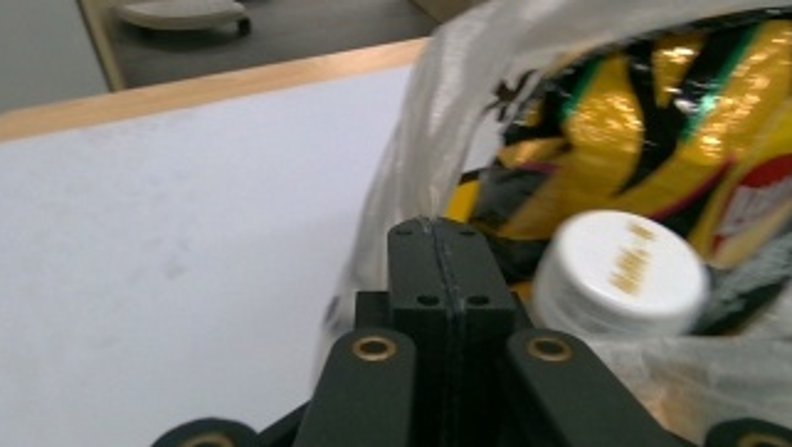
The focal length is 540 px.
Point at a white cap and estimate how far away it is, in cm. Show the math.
Pixel: (620, 270)
Edge pixels: (536, 275), (709, 275)
Span in the image = 709 - 536 = 173 px
Actual span ≈ 3.4 cm
Depth = focal length * actual span / span in the image = 540 * 3.4 / 173 = 10.6 cm
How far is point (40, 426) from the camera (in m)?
0.252
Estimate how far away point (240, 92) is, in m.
0.484
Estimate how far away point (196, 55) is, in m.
1.768
